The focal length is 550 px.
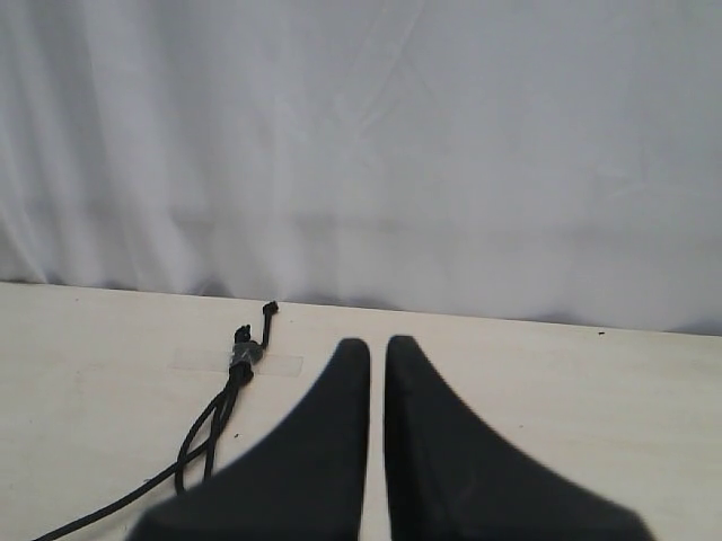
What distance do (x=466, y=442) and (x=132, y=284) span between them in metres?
0.736

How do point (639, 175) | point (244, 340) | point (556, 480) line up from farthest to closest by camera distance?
point (244, 340) > point (639, 175) > point (556, 480)

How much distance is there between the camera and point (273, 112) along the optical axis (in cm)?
59.3

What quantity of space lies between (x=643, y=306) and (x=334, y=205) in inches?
14.51

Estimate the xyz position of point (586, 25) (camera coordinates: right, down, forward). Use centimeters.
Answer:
(20.3, -20.0, 50.4)

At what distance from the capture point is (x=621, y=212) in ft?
1.919

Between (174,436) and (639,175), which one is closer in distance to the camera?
(174,436)

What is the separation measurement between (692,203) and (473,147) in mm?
227

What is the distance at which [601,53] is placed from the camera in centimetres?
51.3

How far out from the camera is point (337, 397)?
8.8cm

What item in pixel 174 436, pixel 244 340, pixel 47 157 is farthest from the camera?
pixel 47 157

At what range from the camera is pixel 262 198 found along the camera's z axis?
64.8 centimetres

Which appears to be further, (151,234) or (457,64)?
(151,234)

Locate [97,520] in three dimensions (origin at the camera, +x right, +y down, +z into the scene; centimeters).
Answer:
(-20.2, 21.0, 43.2)

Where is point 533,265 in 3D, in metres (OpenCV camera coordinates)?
(0.196, 0.020, 0.632)

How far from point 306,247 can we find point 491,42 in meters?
0.307

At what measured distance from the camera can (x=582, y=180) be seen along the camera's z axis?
57.4 cm

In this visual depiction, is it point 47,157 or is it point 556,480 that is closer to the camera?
point 556,480

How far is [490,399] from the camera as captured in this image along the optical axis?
1.803 feet

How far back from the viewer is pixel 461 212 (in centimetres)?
61.4

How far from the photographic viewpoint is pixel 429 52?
537mm

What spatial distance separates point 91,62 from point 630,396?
64.8 cm

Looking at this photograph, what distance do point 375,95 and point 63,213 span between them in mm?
422
